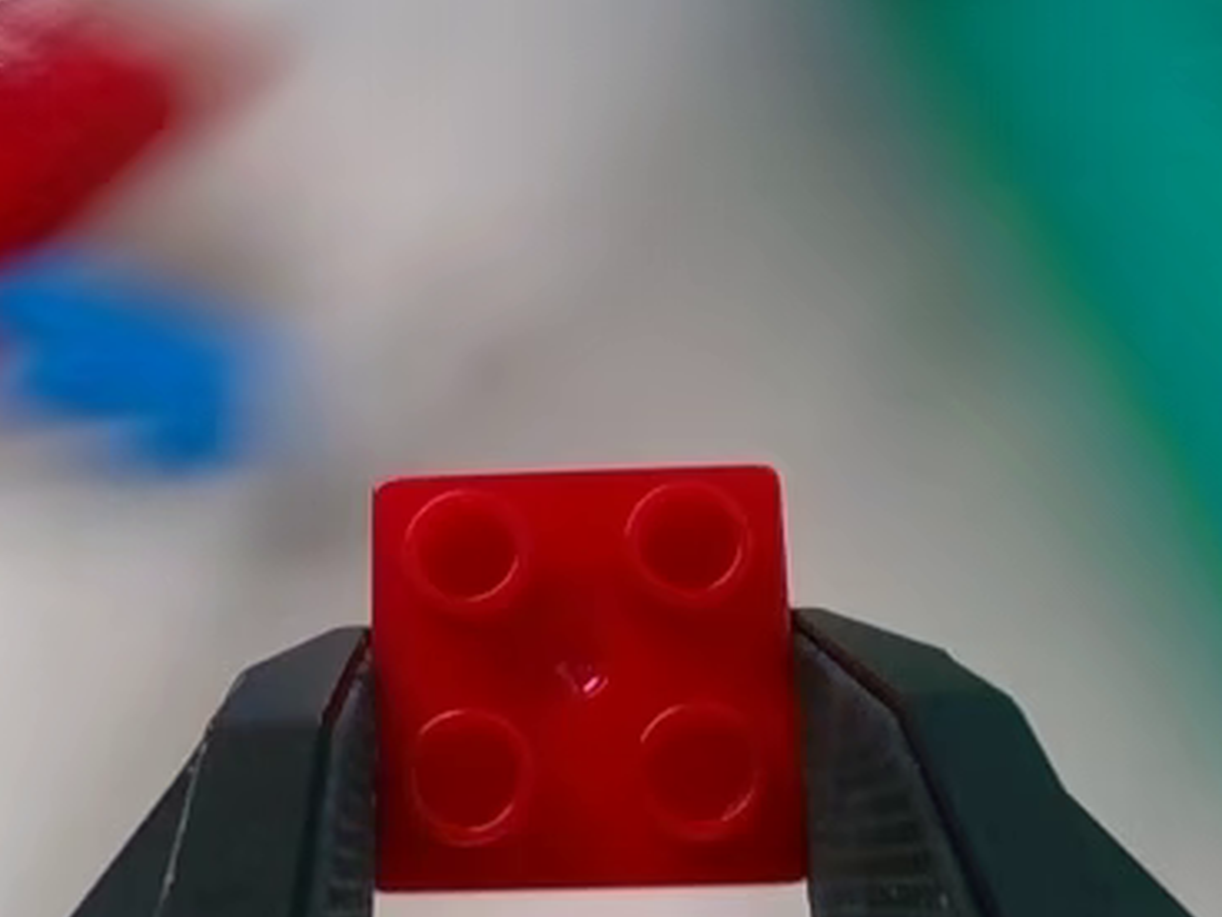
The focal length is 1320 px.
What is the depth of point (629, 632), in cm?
9.5
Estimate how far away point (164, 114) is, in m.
0.16
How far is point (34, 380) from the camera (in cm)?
14.8
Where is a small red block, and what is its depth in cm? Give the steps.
Location: (582, 679)
Edge pixels: (581, 469), (593, 887)
Span in the image = sqrt((593 - 581)**2 + (887 - 469)**2) = 418 px
Physical span ~ 3.0 cm
Depth = focal length * physical span / span in the image = 1320 * 3.0 / 418 = 9.5 cm
